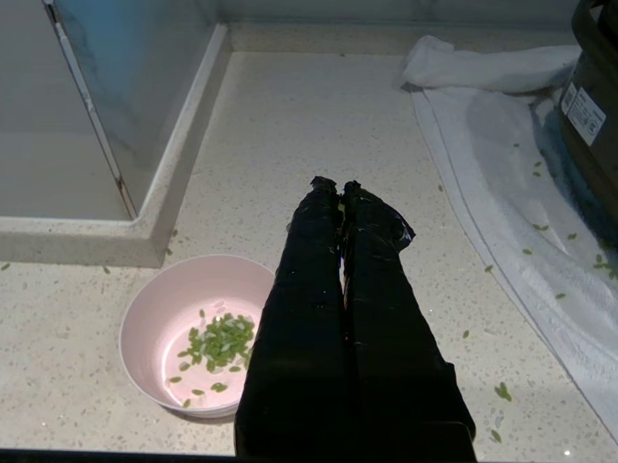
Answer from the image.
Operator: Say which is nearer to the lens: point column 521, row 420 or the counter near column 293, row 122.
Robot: point column 521, row 420
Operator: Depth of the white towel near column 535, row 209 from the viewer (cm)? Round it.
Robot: 43 centimetres
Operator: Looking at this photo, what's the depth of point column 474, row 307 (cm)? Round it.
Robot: 36 centimetres
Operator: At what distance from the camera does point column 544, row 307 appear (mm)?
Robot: 359 millimetres
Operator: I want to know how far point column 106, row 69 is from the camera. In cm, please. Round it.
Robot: 30 centimetres
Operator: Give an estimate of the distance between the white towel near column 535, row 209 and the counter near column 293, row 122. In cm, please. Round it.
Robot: 28 centimetres
